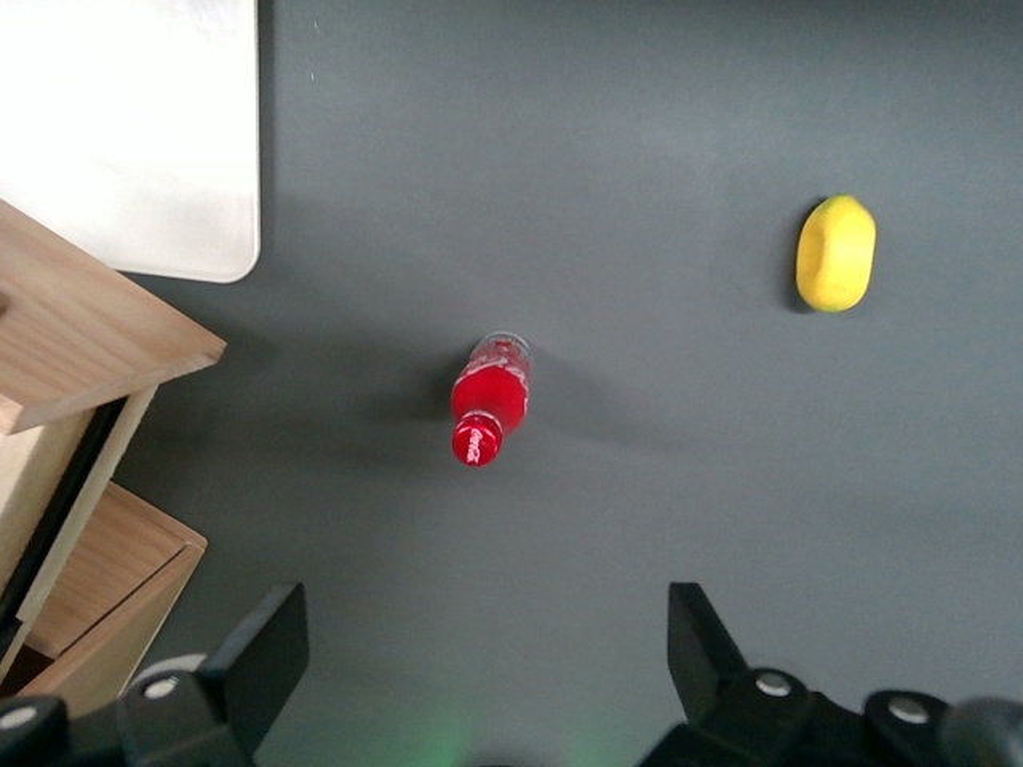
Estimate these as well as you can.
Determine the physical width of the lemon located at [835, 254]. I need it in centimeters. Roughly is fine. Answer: 5
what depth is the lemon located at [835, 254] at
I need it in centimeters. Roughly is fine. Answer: 45
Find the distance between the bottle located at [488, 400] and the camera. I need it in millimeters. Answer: 389
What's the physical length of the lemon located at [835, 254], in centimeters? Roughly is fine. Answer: 9
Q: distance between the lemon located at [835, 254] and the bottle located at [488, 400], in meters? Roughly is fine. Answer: 0.28
